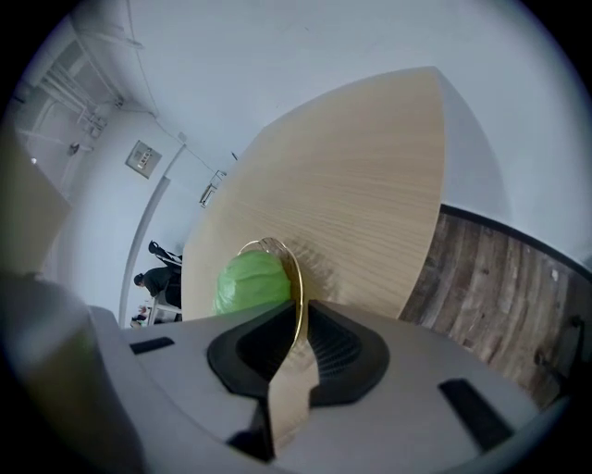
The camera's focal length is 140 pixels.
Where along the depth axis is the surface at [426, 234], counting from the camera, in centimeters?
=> 8.9 centimeters.
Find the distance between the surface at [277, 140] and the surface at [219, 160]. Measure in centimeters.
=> 211.4 centimeters.
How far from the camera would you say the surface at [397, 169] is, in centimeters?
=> 12.7 centimeters.
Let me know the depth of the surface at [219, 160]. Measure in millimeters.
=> 1941 millimeters.
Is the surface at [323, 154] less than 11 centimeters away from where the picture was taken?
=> No.
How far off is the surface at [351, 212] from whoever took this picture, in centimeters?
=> 14.4 centimeters.
